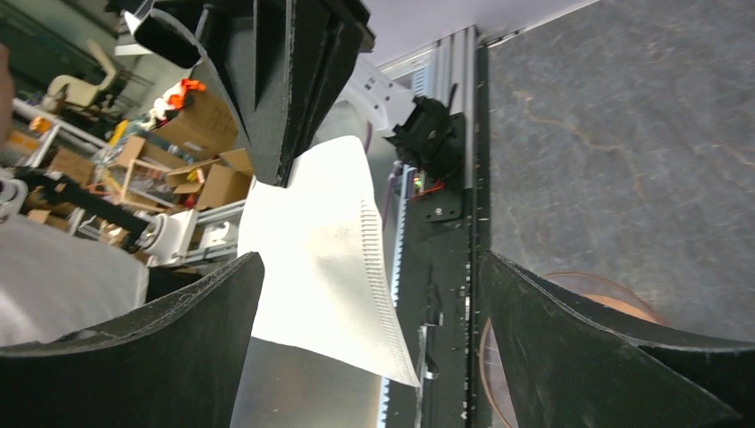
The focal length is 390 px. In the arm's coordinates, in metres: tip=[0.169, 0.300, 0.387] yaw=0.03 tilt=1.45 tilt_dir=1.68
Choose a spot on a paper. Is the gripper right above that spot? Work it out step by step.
Paper: pixel (310, 226)
Spot straight below the gripper: (370, 260)
Gap right in the picture ≈ -0.021 m
Gap up in the picture ≈ 0.016 m
Picture right, in the arm's axes = (cos(yaw), sin(yaw)) = (cos(0.03), sin(0.03)) = (1.000, 0.030)
Picture up, in the arm's axes = (-sin(yaw), cos(yaw)) = (-0.030, 1.000)
Move = gap right * picture right + gap up * picture up = -0.021 * (1.000, 0.030) + 0.016 * (-0.030, 1.000) = (-0.021, 0.015) m
Goal = tip + move = (0.169, 0.300) + (-0.021, 0.015) = (0.148, 0.315) m
Distance to move = sqrt((-0.021)^2 + 0.015^2) = 0.026 m
Lined up (within 0.02 m)? 0.026 >= 0.02, so no
